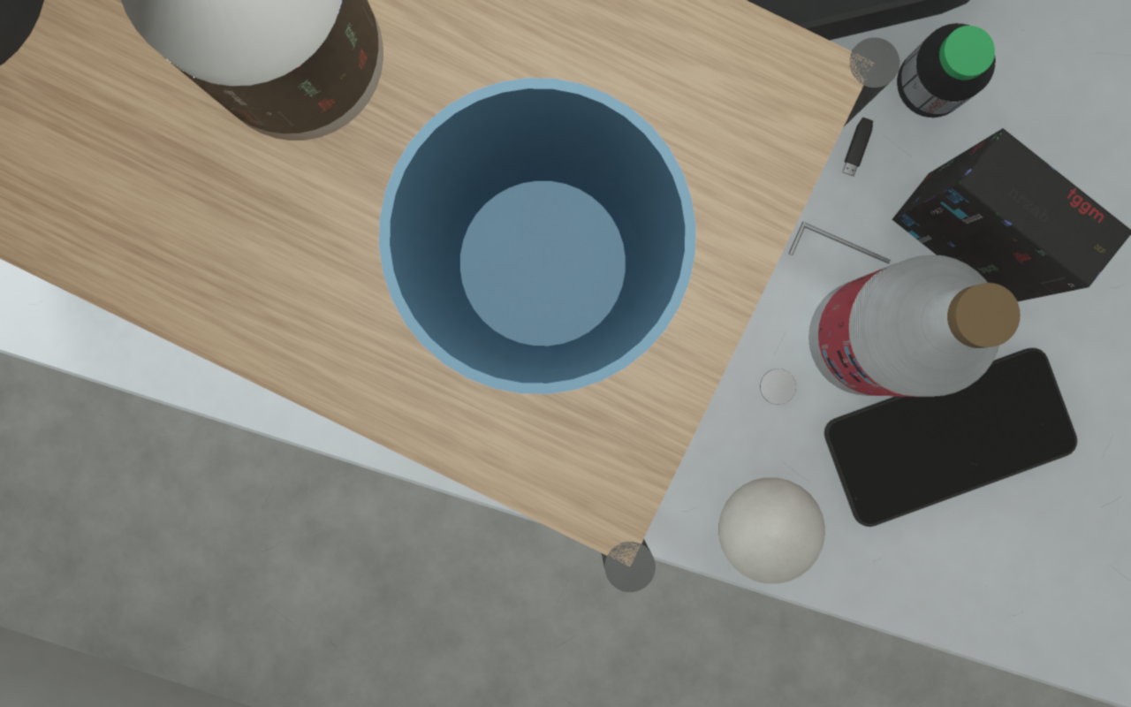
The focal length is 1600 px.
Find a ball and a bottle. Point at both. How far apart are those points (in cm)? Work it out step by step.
Ball: at (771, 530), depth ≈ 97.3 cm
Bottle: at (912, 329), depth ≈ 81.4 cm
Difference across the image ≈ 13.1 cm
Depth difference = 97.3 − 81.4 = 15.9 cm
Straight-line distance = √(difference across the image² + depth difference²) = √(13.1² + 15.9²) = 20.6 cm
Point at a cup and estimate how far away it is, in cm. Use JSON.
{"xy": [537, 236], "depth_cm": 54.3}
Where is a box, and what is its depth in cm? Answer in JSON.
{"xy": [1013, 220], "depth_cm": 86.4}
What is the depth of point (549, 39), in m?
0.55
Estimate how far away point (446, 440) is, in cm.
54.6
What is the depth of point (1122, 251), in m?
1.04
